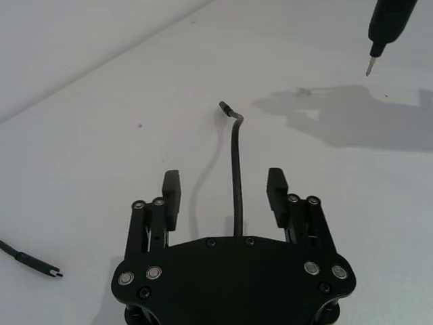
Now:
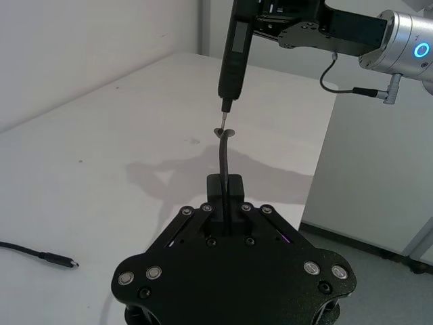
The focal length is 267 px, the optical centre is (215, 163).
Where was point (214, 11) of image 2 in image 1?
out of view
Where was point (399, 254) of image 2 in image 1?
out of view
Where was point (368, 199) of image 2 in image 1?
out of view
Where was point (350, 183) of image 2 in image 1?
out of view
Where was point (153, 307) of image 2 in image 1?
on the gripper
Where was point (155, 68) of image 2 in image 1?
out of view
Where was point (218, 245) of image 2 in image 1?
on the gripper
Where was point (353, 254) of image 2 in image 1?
out of view
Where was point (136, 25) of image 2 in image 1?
out of view
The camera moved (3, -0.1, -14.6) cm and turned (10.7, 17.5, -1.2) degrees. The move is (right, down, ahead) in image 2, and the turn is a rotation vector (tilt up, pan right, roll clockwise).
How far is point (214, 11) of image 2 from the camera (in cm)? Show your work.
In image 1: out of view, so can't triangulate
Depth by eye ≈ 90.0 cm
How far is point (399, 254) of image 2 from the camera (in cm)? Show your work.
In image 1: out of view, so can't triangulate
Depth by eye ≈ 111.4 cm
